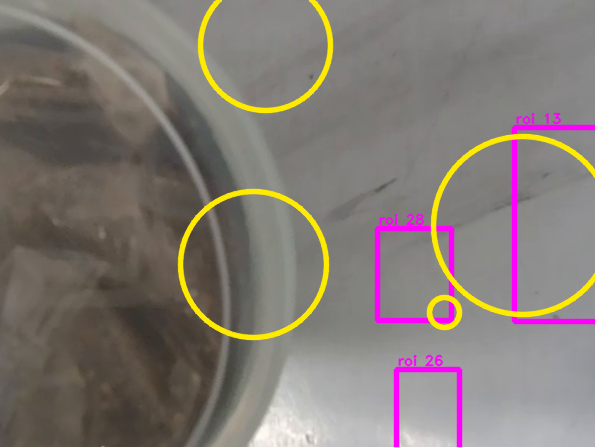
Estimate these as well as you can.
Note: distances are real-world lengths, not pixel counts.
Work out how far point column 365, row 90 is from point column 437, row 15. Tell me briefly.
Somewhere around 0.8in.
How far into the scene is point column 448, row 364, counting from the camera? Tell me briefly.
5.0in or so.
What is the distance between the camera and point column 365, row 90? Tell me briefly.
Looks like 4.7in.
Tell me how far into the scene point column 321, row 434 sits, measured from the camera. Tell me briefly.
5.2in from the camera.
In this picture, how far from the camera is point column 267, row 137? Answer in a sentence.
That's 4.8in.
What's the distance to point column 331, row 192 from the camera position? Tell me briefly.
Around 4.9in.
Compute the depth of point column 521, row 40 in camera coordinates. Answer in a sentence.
It's about 4.6in away.
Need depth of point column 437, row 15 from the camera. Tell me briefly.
4.6in, roughly.
